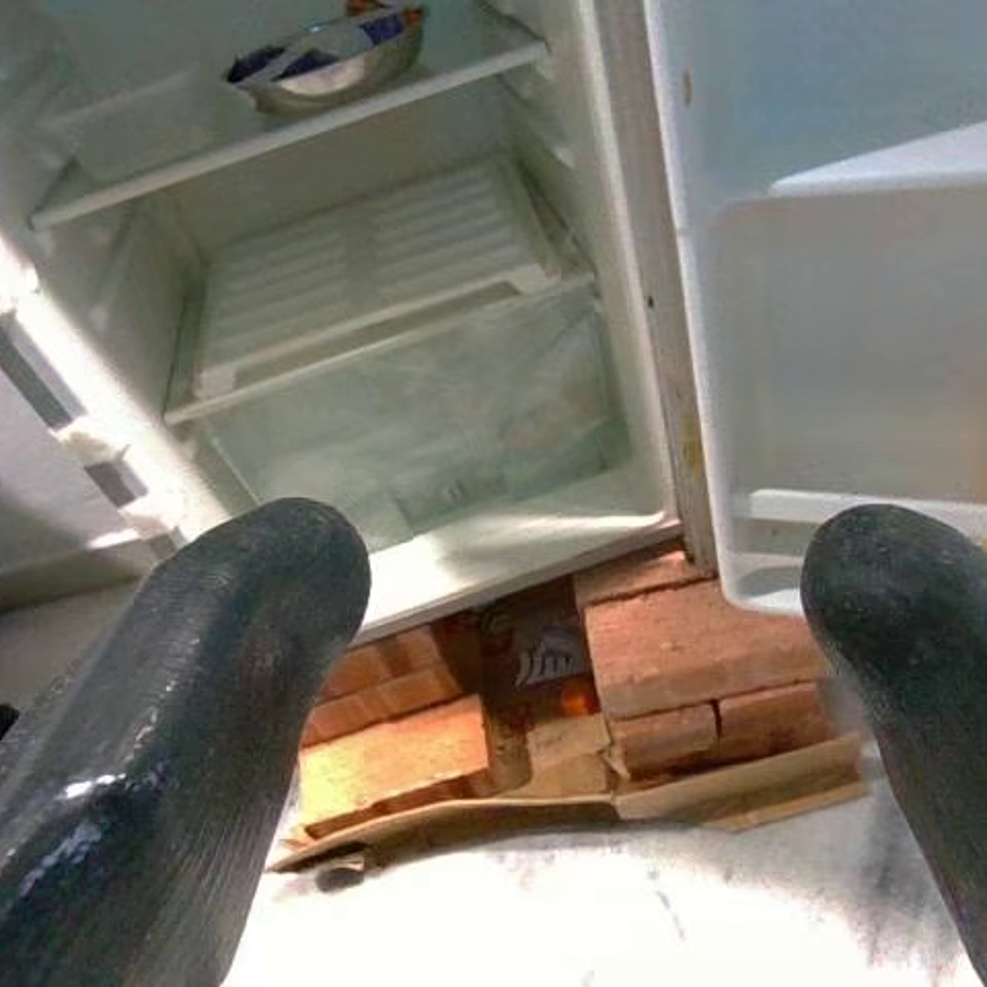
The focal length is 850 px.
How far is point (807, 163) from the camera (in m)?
0.433
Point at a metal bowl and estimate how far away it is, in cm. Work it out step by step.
Location: (360, 72)
Edge pixels: (260, 108), (420, 48)
Apparent size = √((420 - 260)² + (108 - 48)²) = 171 px
True size ≈ 12.4 cm
Distance from the camera = focal length · true size / apparent size = 850 · 12.4 / 171 = 61.6 cm
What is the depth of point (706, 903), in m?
0.802
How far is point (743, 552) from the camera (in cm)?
63.6
